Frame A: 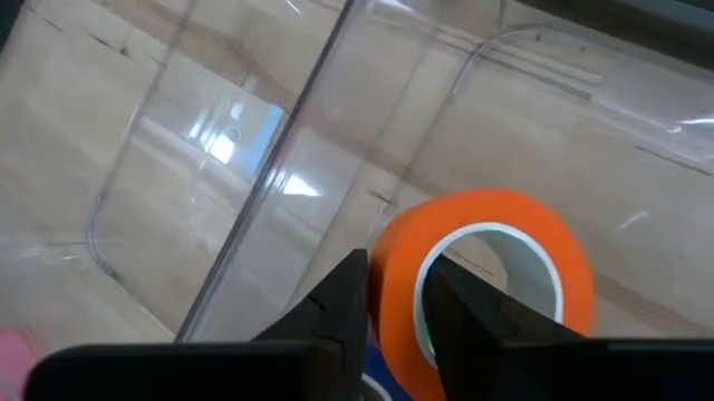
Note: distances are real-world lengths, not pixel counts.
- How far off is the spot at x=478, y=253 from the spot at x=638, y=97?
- Around 8.8 centimetres
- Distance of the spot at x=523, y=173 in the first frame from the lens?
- Around 15.4 centimetres
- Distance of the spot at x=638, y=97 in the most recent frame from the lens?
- Around 14.2 centimetres
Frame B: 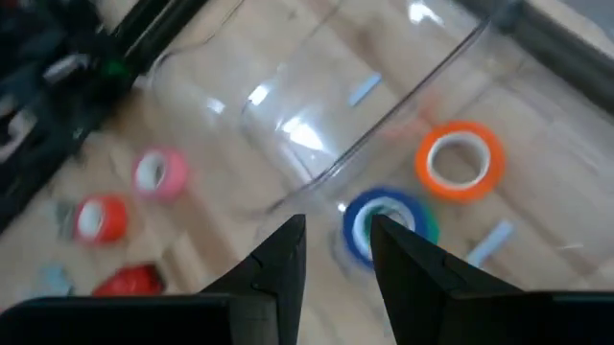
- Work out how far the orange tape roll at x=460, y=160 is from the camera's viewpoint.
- Around 25.8 centimetres
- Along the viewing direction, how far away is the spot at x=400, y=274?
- Around 7.9 centimetres
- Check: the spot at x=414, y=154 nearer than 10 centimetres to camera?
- No
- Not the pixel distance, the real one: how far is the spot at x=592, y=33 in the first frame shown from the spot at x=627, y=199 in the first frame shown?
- Around 7.0 centimetres
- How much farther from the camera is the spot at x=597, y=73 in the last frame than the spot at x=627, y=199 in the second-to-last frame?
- 7.7 centimetres
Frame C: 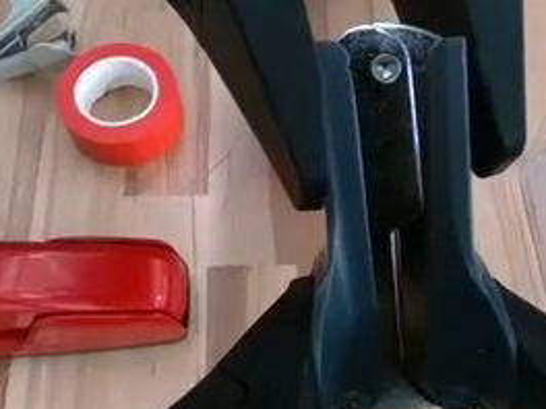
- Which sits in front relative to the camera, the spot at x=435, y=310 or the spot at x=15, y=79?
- The spot at x=435, y=310
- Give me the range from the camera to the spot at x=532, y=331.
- Around 8.3 centimetres
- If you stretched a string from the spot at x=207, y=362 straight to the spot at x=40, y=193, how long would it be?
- Around 12.5 centimetres
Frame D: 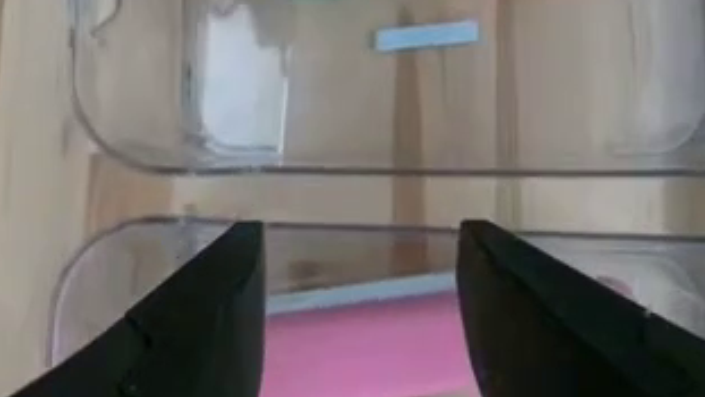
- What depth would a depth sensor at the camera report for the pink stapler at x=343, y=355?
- Around 25.2 centimetres
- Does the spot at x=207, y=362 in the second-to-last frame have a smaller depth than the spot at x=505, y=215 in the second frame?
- No
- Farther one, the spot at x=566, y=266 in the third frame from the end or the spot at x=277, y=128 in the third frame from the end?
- The spot at x=277, y=128 in the third frame from the end
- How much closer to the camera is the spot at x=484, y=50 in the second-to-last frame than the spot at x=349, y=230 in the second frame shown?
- 14.1 centimetres
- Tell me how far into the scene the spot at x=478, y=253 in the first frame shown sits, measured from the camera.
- Around 15.7 centimetres
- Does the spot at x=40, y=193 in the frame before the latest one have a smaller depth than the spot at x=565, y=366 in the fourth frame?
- No
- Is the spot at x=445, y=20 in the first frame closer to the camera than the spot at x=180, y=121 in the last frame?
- Yes
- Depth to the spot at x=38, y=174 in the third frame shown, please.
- Around 36.2 centimetres
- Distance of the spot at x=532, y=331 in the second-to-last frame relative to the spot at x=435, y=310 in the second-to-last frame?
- Around 1.3 centimetres
